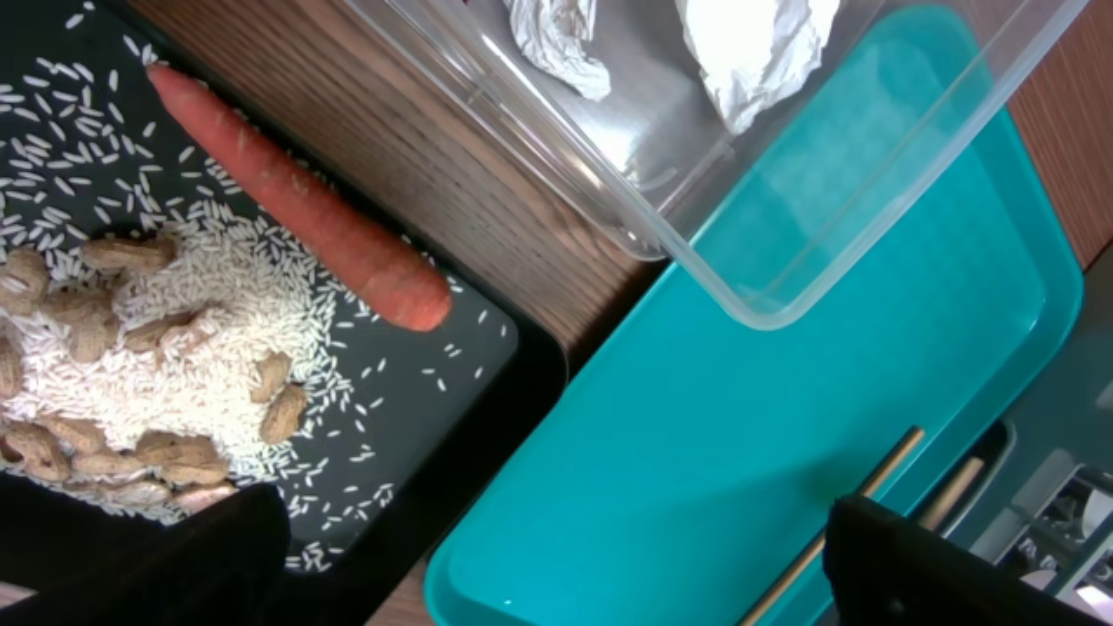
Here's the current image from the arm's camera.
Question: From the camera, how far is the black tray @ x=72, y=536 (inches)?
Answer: Roughly 8.9 in.

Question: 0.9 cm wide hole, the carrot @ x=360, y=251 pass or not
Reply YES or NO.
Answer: NO

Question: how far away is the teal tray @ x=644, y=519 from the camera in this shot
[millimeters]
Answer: Roughly 341 mm.

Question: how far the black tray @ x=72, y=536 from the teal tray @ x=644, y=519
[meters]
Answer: Roughly 0.276 m.

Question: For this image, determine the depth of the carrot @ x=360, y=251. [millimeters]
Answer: That's 211 mm.

